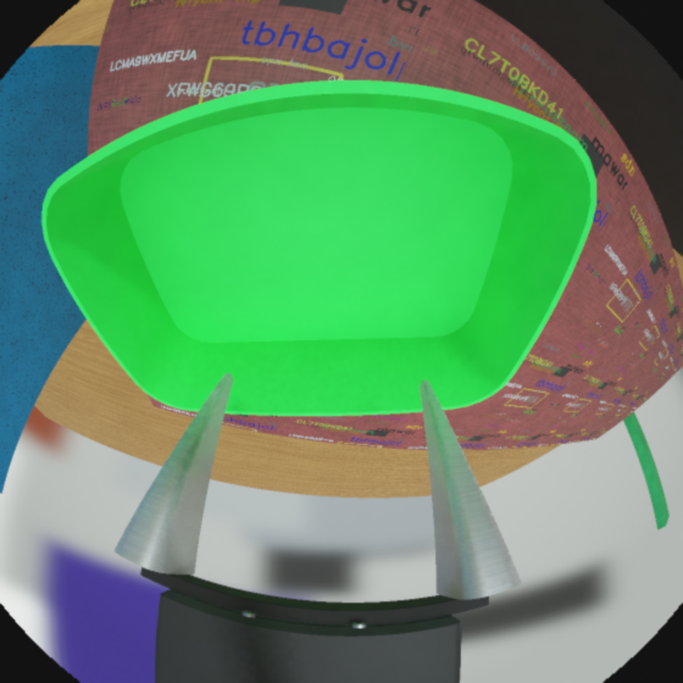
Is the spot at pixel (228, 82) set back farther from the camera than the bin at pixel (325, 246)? no
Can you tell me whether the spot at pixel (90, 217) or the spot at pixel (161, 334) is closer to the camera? Depth-wise, of the spot at pixel (90, 217) and the spot at pixel (161, 334), the nearer is the spot at pixel (90, 217).
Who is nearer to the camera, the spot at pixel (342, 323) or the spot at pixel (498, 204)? Of the two, the spot at pixel (342, 323) and the spot at pixel (498, 204), the one nearest the camera is the spot at pixel (498, 204).
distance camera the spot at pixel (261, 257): By my estimate, the spot at pixel (261, 257) is 8 inches from the camera.
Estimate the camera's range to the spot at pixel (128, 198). The photo places the spot at pixel (128, 198) at a depth of 6 inches.
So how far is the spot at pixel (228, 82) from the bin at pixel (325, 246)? A straight line from the spot at pixel (228, 82) to the bin at pixel (325, 246) would be 6 inches long.
